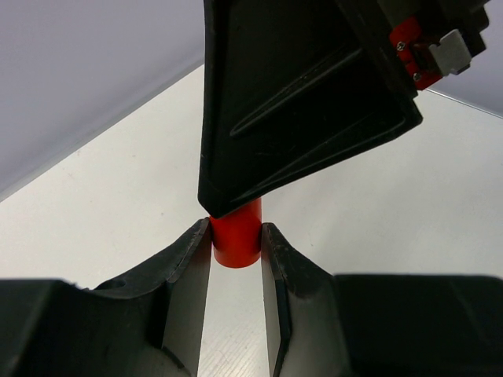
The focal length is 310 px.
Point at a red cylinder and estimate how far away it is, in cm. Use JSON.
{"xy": [236, 232], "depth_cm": 13.0}
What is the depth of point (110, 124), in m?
0.564
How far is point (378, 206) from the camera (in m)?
0.427
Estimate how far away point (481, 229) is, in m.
0.398
